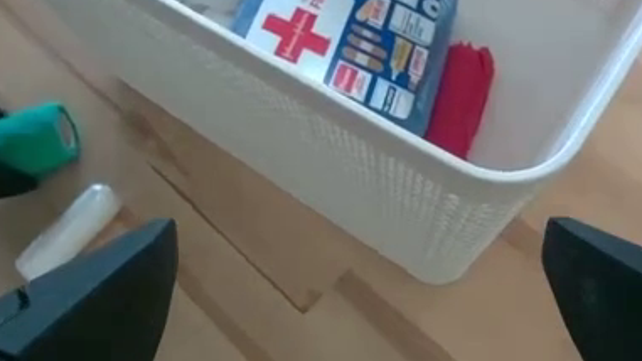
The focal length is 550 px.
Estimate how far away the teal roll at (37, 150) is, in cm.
38.3
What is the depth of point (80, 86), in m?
0.444
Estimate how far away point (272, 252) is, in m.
0.366
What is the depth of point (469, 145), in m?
0.377
